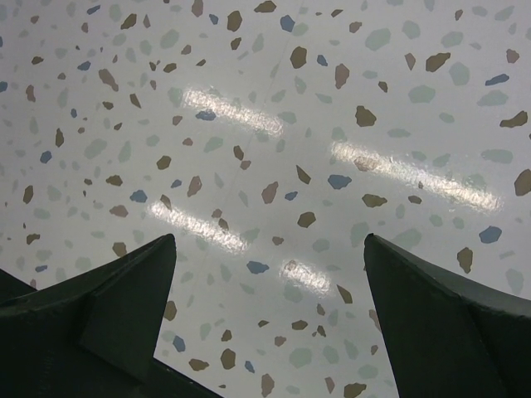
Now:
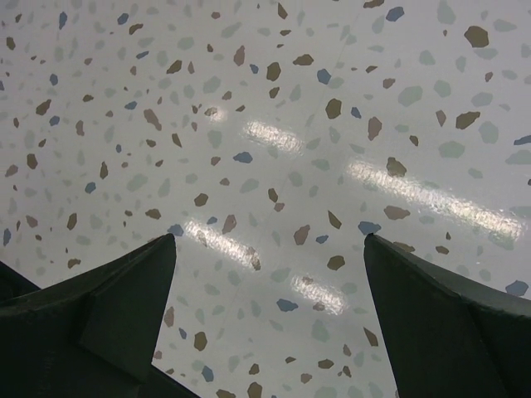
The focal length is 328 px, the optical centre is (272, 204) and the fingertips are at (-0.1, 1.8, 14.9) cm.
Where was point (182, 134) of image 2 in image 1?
[140, 94]
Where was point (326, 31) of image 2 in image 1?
out of view
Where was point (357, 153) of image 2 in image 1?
[325, 103]
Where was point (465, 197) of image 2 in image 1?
[436, 144]
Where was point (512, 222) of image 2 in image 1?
[485, 167]
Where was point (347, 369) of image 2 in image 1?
[321, 328]
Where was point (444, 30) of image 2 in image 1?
out of view
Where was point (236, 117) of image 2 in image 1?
[196, 72]
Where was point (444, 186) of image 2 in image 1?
[415, 133]
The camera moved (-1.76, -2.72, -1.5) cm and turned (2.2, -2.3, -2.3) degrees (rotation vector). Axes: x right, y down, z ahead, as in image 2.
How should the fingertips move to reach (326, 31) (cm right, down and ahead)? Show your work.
Same point in image 1: out of view, so can't triangulate
Depth: about 30.4 cm
Right of the camera: about 5.1 cm
Down from the camera: about -16.2 cm
From the fingertips = (right, down, depth) - fingertips = (5.1, -16.2, 30.4) - (-0.1, 1.8, 14.9) = (5.2, -18.0, 15.5) cm
Would closing now pinch that exact spot? no
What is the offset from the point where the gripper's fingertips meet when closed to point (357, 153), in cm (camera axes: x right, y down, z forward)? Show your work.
Same point in image 1: (325, 103)
Lens distortion: small
With the camera's turn undone = (325, 103) rotated by (-2.2, 2.3, 2.3) degrees = (342, 118)
Shift in y = 118 - 153 = -35 px
Pixels from centre = 118 - 204 = -86 px
Depth = (focal length * move down - pixels from centre * move ahead) / shift = (328 * (-2.72) - (-86) * (-1.5)) / (-35) = (-892.16 - 129) / (-35) = -1021.16 / (-35) = 29.2 cm
Right of the camera: about 7.7 cm
Down from the camera: about -4.6 cm
From the fingertips = (right, down, depth) - fingertips = (7.7, -4.6, 29.2) - (-0.1, 1.8, 14.9) = (7.8, -6.4, 14.3) cm
Would closing now pinch that exact spot? no
